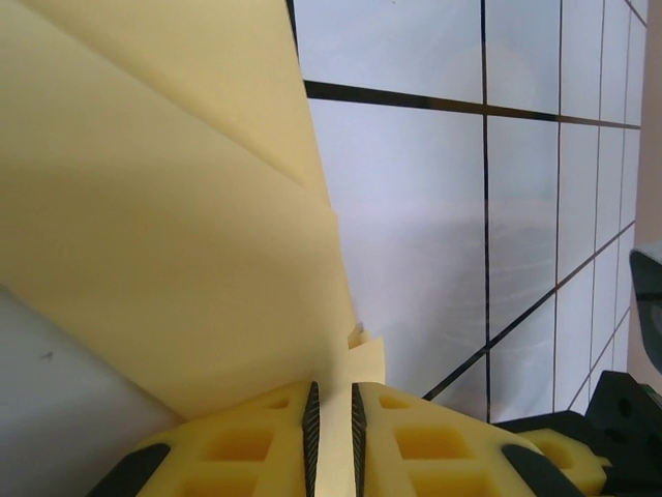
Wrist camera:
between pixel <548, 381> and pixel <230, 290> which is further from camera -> Pixel <548, 381> is further away.
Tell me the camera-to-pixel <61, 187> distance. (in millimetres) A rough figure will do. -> Looks like 60 millimeters.
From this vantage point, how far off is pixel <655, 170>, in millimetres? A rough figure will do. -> It's 481 millimeters away.
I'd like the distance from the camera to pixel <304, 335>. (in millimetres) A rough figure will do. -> Pixel <304, 335> sits about 91 millimeters away.
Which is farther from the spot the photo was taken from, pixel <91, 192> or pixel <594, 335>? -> pixel <594, 335>
